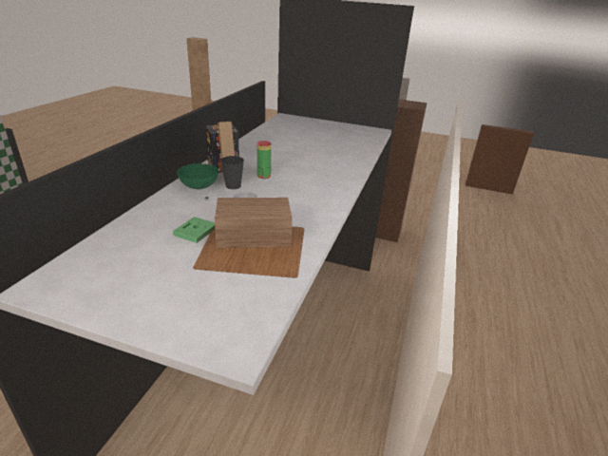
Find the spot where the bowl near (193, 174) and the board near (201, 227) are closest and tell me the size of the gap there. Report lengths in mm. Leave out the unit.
186
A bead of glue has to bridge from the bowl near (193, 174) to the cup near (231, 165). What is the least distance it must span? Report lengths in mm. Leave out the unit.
16
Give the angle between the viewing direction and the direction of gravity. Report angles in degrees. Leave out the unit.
59
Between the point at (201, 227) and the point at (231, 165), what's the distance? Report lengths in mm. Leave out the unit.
296
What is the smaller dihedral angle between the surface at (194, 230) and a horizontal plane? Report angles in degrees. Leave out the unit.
3
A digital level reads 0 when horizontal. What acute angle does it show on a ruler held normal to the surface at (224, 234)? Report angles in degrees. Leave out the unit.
0
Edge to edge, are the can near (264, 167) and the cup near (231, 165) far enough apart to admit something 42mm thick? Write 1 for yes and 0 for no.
1
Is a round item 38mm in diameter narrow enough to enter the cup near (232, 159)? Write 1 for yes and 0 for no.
1
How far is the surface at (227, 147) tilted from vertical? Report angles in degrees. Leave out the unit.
14
